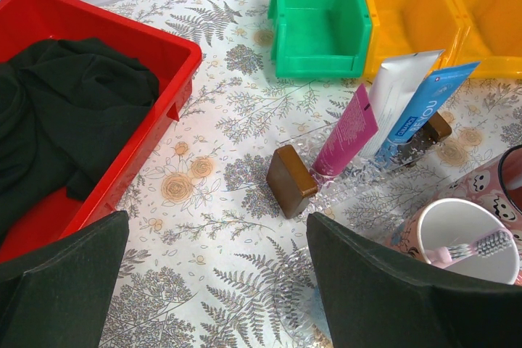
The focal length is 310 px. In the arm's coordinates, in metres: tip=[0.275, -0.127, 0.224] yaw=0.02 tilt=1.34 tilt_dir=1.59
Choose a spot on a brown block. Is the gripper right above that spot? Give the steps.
Brown block: pixel (292, 184)
Where the gripper would land: (221, 281)
Gap right in the image ≈ 0.073 m
Gap up in the image ≈ 0.085 m
Image right, in the arm's axes = (cos(yaw), sin(yaw)) = (cos(0.02), sin(0.02)) = (1.000, 0.020)
Image up, in the arm's axes = (-sin(yaw), cos(yaw)) = (-0.020, 1.000)
Move = gap right × image right + gap up × image up = 0.073 × (1.000, 0.020) + 0.085 × (-0.020, 1.000) = (0.071, 0.086) m
Goal = tip + move = (0.275, -0.127) + (0.071, 0.086) = (0.346, -0.041) m
Distance to move = √(0.071² + 0.086²) = 0.112 m
Lined up (within 0.02 m)? 0.112 ≥ 0.02, so no
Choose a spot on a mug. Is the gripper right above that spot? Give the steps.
Mug: pixel (452, 221)
Where the gripper would land: (221, 281)
Gap right in the image ≈ 0.216 m
Gap up in the image ≈ 0.042 m
Image right, in the arm's axes = (cos(yaw), sin(yaw)) = (cos(0.02), sin(0.02)) = (1.000, 0.020)
Image up, in the arm's axes = (-sin(yaw), cos(yaw)) = (-0.020, 1.000)
Move = gap right × image right + gap up × image up = 0.216 × (1.000, 0.020) + 0.042 × (-0.020, 1.000) = (0.215, 0.046) m
Goal = tip + move = (0.275, -0.127) + (0.215, 0.046) = (0.490, -0.081) m
Distance to move = √(0.215² + 0.046²) = 0.220 m
Lined up (within 0.02 m)? 0.220 ≥ 0.02, so no
